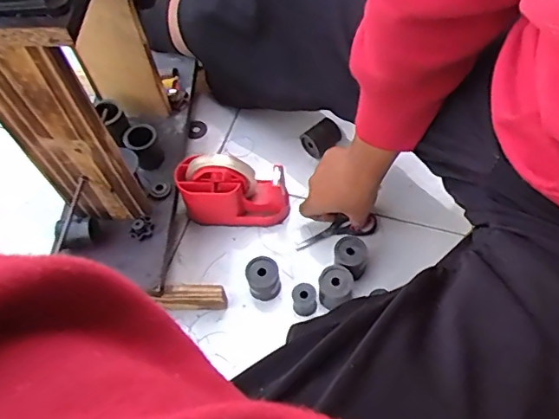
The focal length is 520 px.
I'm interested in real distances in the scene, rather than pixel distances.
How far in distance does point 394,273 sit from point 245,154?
11.78 inches

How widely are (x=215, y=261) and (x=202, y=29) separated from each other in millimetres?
365

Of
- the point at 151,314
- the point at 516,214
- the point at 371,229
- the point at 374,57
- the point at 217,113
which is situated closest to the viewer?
the point at 151,314

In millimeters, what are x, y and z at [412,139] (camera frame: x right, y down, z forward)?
(137, -71, 530)

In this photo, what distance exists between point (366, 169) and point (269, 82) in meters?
0.236

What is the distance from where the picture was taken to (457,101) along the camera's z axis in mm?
488

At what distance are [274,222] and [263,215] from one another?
0.024 m

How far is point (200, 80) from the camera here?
0.845 meters

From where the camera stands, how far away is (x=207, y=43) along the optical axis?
2.683ft

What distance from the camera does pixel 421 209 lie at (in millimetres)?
744

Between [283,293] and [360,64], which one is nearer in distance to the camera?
[360,64]

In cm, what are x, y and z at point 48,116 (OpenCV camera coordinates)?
(-22.0, -8.9, 50.6)

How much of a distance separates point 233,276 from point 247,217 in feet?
0.277

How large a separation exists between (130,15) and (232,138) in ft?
0.799

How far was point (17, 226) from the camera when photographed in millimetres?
1007

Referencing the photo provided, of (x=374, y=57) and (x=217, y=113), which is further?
(x=217, y=113)

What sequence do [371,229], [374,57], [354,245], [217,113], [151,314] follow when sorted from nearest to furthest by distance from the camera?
[151,314]
[374,57]
[354,245]
[371,229]
[217,113]

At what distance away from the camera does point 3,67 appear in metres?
0.436

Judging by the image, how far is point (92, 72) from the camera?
0.646 m

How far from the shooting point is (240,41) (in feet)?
2.548

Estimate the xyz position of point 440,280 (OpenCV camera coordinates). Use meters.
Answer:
(0.098, 0.043, 0.314)

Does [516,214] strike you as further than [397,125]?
No

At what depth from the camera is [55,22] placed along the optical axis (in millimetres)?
414
